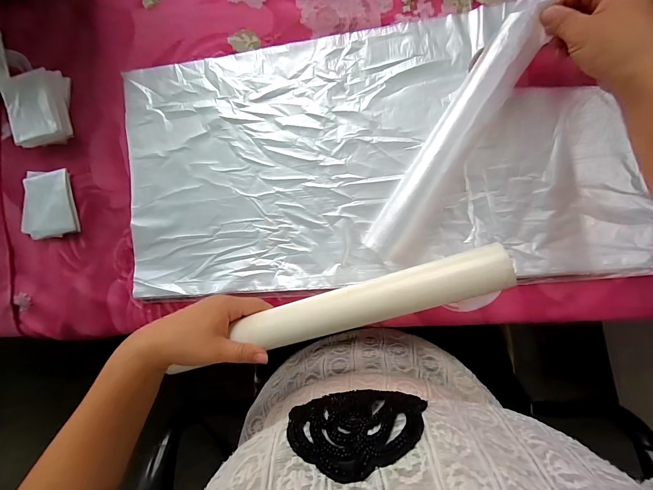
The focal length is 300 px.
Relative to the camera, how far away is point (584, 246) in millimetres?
314

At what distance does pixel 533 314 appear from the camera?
327mm

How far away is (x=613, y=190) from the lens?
0.31 m

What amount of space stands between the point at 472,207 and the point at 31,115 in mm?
538

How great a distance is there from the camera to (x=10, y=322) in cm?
41.9

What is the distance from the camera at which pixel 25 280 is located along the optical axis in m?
0.41

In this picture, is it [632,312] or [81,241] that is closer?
[632,312]

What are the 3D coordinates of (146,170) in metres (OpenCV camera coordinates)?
(-0.226, -0.093, 0.380)

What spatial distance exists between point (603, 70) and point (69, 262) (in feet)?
2.03

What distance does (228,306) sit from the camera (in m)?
0.30

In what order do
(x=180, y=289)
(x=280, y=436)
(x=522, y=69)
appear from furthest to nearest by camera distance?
(x=180, y=289)
(x=522, y=69)
(x=280, y=436)

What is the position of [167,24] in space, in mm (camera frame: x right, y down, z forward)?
(-203, -283, 388)

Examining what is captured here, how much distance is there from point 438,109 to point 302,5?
8.12 inches

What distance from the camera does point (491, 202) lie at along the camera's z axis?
33.0 cm

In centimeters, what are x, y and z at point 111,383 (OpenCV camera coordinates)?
(-18.1, 11.7, 25.5)

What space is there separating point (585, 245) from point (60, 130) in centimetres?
62.2

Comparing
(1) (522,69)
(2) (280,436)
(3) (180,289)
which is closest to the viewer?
(2) (280,436)

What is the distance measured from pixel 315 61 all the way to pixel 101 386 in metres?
0.40

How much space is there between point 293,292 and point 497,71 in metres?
0.32

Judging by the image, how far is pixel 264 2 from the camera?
0.37m

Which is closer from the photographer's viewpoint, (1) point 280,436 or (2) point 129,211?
(1) point 280,436

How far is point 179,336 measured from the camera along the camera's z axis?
27.5 cm
